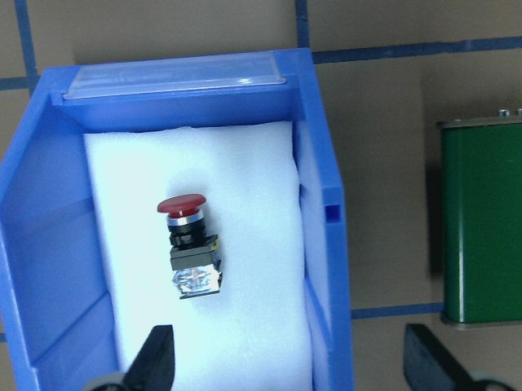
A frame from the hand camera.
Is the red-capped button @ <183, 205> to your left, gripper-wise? Yes
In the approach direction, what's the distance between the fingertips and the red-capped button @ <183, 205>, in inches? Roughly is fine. 5
